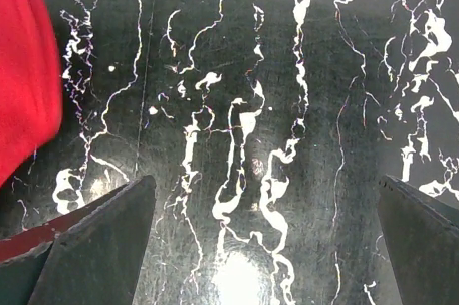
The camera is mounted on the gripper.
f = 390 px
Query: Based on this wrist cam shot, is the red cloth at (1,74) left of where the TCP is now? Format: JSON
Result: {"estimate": true}
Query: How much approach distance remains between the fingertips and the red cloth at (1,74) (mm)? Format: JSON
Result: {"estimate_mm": 143}
